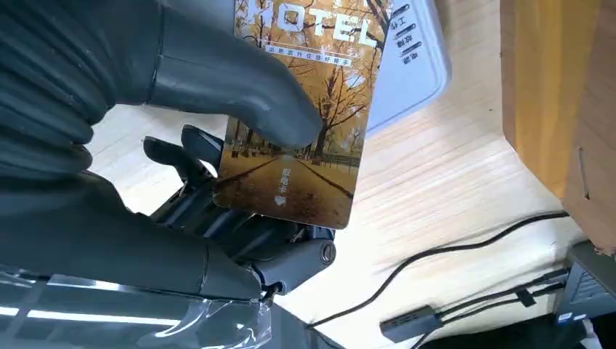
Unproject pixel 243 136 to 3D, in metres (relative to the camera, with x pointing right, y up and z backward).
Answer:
(-0.026, 0.016, -0.125)

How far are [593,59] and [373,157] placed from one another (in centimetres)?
12.7

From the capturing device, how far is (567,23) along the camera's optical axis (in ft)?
0.369

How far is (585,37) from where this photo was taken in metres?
0.106

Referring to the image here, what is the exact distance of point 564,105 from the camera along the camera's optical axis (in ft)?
0.433

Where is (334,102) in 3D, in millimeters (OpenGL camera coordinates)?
(10, 29, -122)

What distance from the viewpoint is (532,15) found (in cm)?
13.2

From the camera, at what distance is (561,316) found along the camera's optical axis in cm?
47.2

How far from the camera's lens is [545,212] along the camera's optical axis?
29.5 centimetres

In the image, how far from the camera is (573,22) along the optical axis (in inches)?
4.32

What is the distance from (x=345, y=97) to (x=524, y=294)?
1.380 feet

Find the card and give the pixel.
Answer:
[325, 174]

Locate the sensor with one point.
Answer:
[410, 69]

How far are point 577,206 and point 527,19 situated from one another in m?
0.091

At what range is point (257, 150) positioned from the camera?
0.126m
